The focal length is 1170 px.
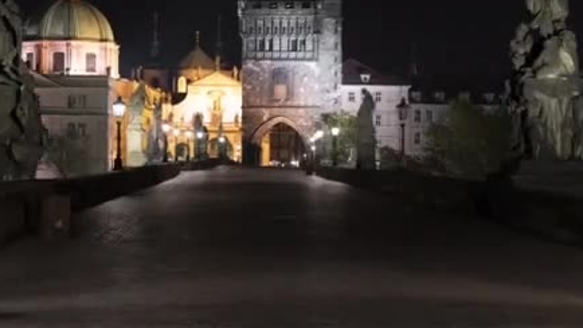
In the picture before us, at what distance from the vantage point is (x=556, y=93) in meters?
22.3

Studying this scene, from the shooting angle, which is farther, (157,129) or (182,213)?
(157,129)

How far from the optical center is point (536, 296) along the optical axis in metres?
12.7

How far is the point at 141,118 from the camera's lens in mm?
63589

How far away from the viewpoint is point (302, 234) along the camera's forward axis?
69.7ft

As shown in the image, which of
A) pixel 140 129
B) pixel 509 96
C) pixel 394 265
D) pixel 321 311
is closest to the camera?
pixel 321 311

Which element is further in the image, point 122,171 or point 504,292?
point 122,171

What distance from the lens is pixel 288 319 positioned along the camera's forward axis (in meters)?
11.1

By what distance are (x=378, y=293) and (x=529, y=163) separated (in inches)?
422

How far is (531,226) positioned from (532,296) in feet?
28.9

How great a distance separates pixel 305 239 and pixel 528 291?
286 inches

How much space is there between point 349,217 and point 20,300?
597 inches

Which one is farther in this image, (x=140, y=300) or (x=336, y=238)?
(x=336, y=238)

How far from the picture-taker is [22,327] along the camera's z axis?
10.4 m

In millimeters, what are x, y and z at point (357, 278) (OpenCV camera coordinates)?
(798, 1381, 14157)

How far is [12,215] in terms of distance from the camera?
1885 cm

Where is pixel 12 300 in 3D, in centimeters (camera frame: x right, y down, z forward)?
(-289, 141, 1208)

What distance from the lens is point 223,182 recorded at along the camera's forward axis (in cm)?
5562

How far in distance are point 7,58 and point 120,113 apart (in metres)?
19.2

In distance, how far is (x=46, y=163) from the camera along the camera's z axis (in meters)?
65.6

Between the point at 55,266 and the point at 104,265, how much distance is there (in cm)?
64

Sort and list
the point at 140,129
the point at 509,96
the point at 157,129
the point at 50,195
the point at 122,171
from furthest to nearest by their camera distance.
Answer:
the point at 157,129 → the point at 140,129 → the point at 122,171 → the point at 509,96 → the point at 50,195

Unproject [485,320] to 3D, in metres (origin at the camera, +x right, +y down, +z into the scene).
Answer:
(1.81, 1.46, 11.06)
